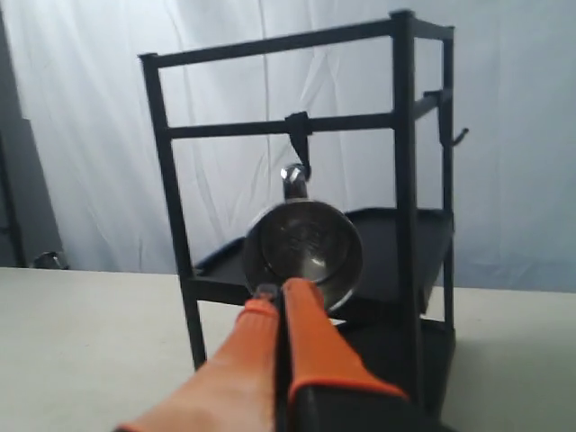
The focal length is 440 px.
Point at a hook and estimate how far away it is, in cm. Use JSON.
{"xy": [297, 136], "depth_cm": 32.4}
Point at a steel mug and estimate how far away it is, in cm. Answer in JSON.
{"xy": [305, 247], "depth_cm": 33.2}
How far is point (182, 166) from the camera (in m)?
0.921
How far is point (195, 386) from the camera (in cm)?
7.0
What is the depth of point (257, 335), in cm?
8.7
